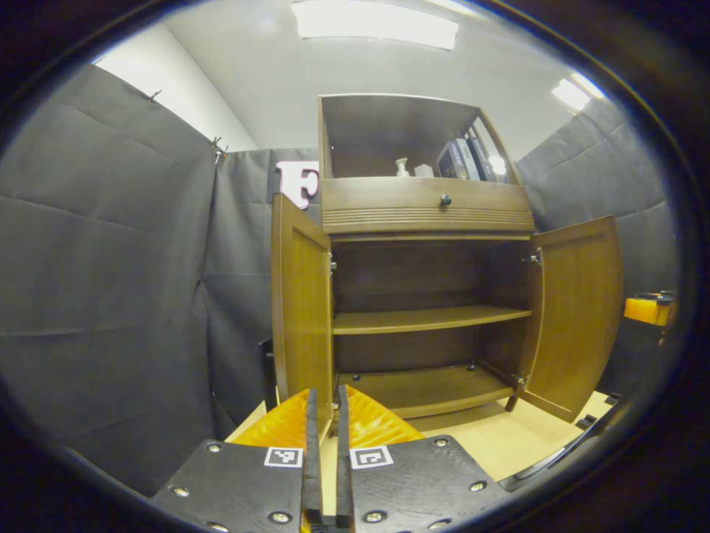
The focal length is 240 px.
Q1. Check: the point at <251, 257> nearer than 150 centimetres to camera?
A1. yes

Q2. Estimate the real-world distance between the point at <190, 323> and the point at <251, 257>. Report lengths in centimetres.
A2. roughly 47.9 centimetres

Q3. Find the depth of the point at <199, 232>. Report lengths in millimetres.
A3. roughly 975 millimetres

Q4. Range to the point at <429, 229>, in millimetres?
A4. roughly 530 millimetres

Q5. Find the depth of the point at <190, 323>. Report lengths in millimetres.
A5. roughly 827 millimetres

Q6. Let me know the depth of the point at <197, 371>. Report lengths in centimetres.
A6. roughly 77.6 centimetres

